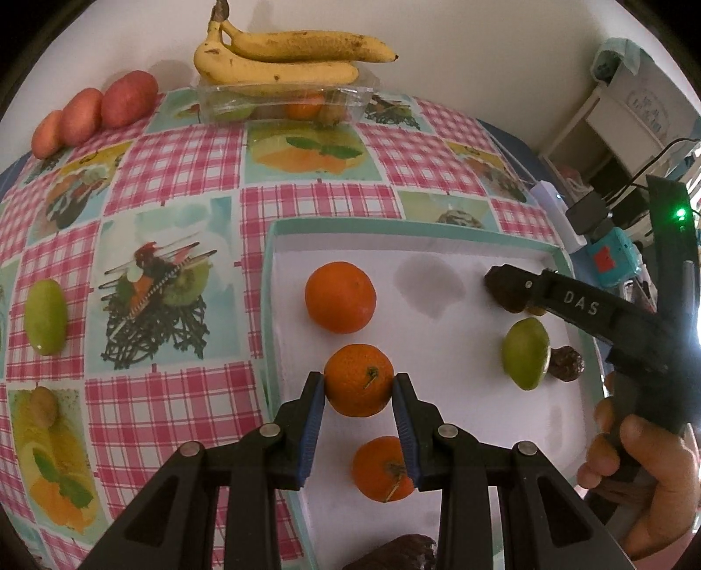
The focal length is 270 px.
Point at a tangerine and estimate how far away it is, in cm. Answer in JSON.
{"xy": [359, 379], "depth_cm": 11.2}
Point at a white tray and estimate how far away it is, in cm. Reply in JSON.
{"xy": [438, 229], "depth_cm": 17.9}
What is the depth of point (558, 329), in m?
0.220
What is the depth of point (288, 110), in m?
0.212
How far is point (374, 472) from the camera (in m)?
0.109
